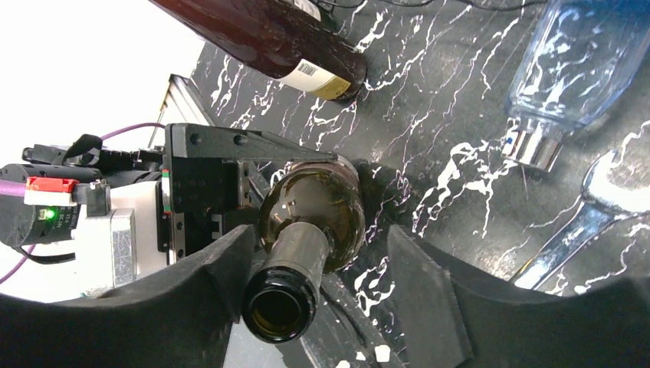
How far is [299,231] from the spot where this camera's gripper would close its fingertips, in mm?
25

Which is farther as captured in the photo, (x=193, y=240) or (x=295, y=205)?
(x=193, y=240)

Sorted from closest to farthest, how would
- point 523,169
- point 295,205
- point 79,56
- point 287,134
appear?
point 295,205 → point 523,169 → point 287,134 → point 79,56

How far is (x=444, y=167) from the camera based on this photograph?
1.094 ft

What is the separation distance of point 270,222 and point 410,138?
0.684 ft

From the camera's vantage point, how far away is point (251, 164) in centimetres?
54.2

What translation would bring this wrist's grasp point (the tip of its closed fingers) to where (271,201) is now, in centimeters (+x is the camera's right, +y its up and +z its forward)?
(-3.3, 1.0, 6.9)

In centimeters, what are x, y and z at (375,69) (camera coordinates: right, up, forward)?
(6.0, 14.1, 39.6)

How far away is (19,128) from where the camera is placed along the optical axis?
64.4 cm

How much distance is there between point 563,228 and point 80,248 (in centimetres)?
33.4

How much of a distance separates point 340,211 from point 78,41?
0.679m

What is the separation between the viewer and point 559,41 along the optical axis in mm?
209

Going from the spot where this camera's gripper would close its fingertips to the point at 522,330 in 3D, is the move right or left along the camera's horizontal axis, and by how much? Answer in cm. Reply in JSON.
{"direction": "right", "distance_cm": 3.1}

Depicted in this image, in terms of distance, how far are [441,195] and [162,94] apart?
69.6 centimetres

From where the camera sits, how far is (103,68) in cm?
66.0

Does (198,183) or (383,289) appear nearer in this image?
(198,183)

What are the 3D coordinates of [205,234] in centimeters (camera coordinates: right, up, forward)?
(-8.7, -3.4, 24.0)

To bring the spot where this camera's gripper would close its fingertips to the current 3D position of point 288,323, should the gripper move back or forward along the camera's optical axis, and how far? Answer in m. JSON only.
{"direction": "back", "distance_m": 0.019}

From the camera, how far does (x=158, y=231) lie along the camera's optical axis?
0.722 ft

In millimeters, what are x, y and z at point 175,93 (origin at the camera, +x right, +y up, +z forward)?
(-342, 215, 752)

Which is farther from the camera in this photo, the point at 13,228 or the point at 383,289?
the point at 383,289

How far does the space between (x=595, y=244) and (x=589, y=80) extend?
5.02 inches

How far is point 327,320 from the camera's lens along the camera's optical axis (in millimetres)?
421

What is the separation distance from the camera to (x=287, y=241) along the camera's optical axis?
160mm

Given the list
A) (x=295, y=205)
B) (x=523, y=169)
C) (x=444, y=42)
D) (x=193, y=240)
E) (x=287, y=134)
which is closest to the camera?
(x=295, y=205)

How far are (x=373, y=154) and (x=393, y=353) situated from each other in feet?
0.735

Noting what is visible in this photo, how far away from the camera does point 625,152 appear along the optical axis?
244 millimetres
